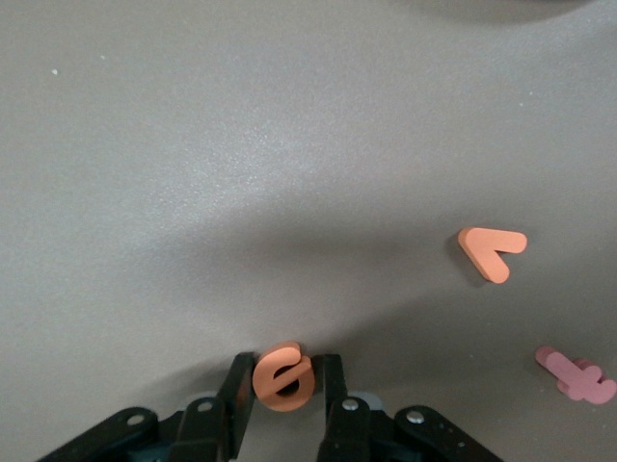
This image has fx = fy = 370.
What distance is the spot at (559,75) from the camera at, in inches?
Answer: 6.1 in.
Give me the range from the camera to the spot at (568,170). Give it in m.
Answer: 0.158 m.
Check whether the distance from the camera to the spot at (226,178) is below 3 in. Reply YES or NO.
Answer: NO.
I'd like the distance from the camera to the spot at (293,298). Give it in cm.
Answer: 15.6 cm.
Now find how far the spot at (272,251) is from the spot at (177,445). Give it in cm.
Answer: 7.9 cm.
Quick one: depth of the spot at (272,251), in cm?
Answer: 15.5 cm.
